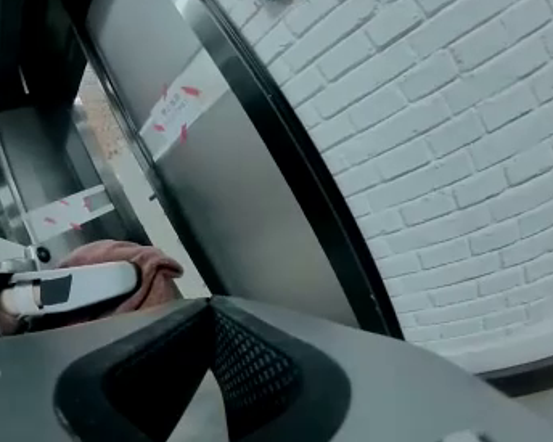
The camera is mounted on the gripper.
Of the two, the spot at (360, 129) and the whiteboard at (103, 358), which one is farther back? not in frame
Work out whether the cloth at (158, 270) or the spot at (32, 225) is the more distant one. spot at (32, 225)
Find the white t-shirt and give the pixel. no white t-shirt in this image
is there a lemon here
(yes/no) no
Say how far the spot at (301, 307) is from the spot at (253, 23). (in m) Just the number. 1.046
